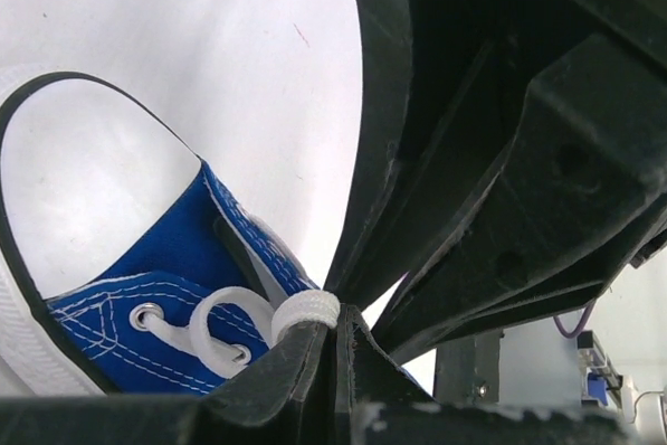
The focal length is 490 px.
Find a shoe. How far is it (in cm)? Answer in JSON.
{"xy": [135, 287], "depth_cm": 13.8}
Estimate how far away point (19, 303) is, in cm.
12.4
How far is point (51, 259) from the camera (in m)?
0.126
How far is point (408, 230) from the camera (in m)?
0.135
